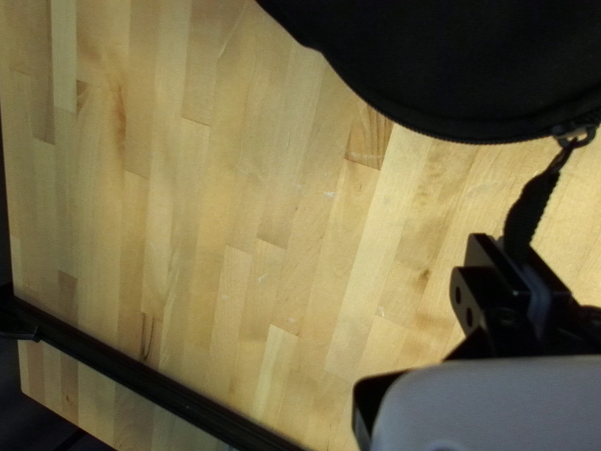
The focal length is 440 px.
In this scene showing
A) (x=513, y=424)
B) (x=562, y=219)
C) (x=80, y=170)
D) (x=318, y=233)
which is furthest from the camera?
(x=80, y=170)

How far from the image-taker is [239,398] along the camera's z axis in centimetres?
42.9

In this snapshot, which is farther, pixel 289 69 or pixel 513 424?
pixel 289 69

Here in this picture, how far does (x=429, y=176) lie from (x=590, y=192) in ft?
0.31

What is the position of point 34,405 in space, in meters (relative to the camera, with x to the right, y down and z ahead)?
(-0.477, 0.324, 0.797)

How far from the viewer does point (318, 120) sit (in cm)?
31.5

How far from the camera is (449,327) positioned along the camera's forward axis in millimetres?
317

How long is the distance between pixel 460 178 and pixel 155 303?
313mm

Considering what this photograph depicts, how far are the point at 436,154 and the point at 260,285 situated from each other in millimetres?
183

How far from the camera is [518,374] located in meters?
0.08

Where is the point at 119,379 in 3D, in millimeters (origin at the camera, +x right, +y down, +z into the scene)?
(-192, 164, 467)

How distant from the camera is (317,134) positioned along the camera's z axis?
31.8 cm

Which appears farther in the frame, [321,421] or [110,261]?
[110,261]

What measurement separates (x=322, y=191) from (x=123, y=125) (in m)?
0.19

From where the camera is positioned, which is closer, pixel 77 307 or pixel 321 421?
pixel 321 421

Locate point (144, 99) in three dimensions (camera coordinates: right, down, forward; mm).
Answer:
(-130, -105, 374)

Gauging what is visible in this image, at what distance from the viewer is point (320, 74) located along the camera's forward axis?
305mm

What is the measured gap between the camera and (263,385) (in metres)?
0.41

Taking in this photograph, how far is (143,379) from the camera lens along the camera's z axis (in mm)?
457

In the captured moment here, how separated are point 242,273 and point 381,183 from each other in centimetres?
14.9

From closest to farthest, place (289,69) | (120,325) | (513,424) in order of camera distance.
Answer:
1. (513,424)
2. (289,69)
3. (120,325)

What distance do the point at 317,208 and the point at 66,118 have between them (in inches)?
10.19

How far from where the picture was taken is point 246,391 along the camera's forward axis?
423 mm
